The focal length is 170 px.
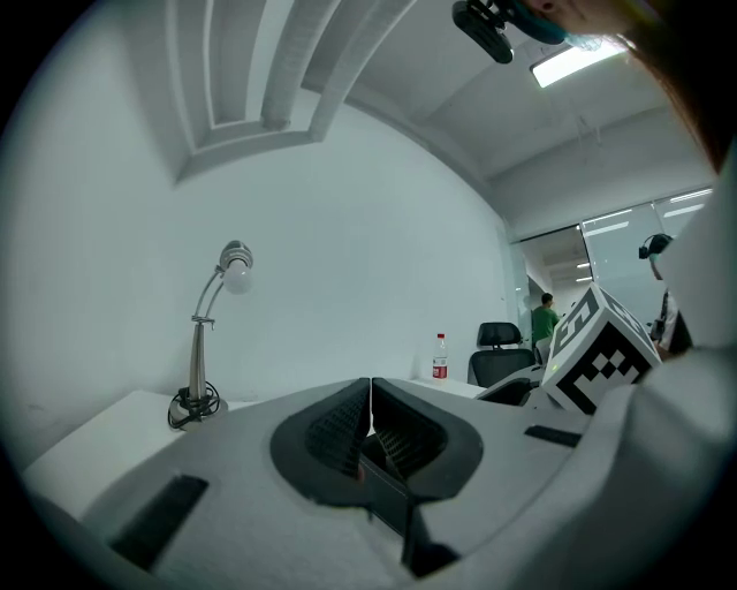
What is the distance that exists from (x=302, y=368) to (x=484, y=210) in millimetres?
2107

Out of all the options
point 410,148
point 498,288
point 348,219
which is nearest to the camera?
point 348,219

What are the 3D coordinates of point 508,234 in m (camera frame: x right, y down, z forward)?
(1.825, -0.787, 1.856)

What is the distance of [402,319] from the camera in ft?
2.534

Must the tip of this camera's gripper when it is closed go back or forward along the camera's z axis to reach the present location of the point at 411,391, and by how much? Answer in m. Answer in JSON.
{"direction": "back", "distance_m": 0.025}

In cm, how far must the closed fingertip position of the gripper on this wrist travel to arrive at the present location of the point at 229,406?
53.4

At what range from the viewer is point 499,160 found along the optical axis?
76.35 inches

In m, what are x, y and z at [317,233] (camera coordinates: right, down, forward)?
(-0.197, -0.231, 0.622)

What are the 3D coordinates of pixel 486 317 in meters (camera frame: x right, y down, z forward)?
(0.929, 0.183, 1.220)

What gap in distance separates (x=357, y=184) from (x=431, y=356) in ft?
3.055

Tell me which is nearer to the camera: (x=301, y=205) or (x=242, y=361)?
(x=242, y=361)

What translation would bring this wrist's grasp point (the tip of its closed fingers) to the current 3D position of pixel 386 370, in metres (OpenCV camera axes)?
(0.064, 0.270, 0.589)

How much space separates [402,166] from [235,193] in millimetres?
945

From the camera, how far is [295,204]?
590mm

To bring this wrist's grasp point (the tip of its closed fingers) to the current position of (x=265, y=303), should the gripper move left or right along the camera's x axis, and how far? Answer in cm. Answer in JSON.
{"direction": "left", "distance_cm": 33.9}

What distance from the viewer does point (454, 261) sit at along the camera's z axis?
1.058 m

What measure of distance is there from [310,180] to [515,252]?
252.1 centimetres

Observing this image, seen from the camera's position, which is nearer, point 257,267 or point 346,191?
point 257,267

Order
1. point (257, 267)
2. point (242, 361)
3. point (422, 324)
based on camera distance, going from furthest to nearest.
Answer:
point (422, 324) > point (257, 267) > point (242, 361)

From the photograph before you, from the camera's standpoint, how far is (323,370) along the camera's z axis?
56.9 cm

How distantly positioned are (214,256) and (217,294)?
0.124 meters

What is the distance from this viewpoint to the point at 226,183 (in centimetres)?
46.3

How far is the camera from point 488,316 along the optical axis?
1250mm

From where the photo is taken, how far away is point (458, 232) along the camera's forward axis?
115.0 centimetres

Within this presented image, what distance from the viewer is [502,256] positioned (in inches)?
63.85

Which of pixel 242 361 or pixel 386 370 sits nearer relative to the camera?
pixel 242 361

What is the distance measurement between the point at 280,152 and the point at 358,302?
0.732 m
